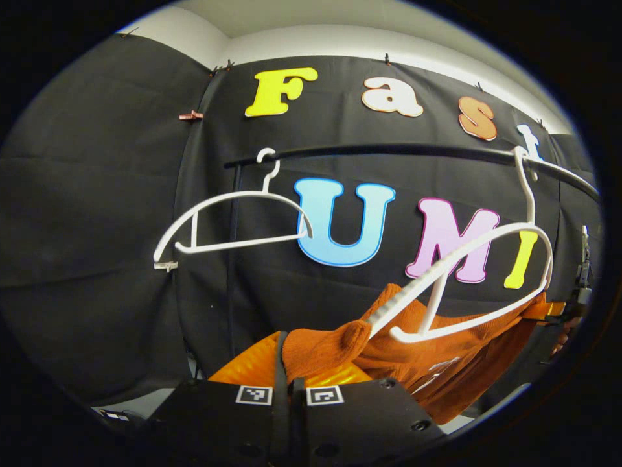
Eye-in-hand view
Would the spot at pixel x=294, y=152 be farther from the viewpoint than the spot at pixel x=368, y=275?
no
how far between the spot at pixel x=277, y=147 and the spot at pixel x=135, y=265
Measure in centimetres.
77.9 centimeters
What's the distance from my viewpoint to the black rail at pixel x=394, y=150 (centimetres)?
22.0 centimeters
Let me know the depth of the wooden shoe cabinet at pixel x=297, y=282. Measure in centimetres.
wooden shoe cabinet not visible
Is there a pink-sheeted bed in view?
no
